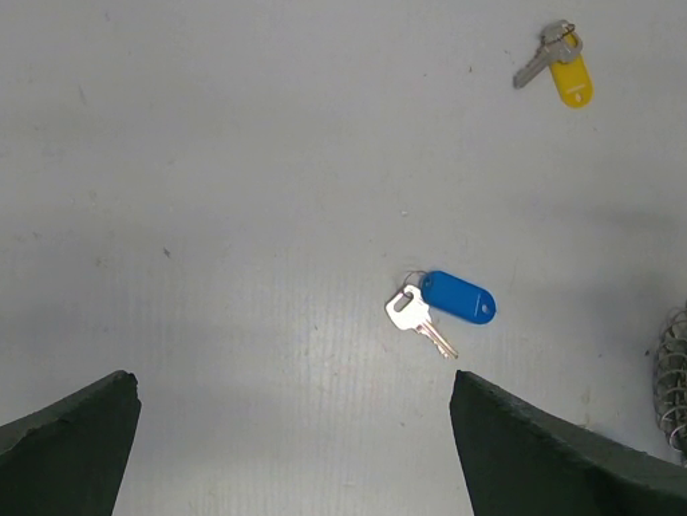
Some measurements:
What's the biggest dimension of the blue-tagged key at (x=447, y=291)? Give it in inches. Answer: 1.9
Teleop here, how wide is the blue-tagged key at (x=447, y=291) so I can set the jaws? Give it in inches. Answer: 0.8
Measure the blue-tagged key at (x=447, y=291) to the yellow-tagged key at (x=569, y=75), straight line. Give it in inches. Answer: 6.3
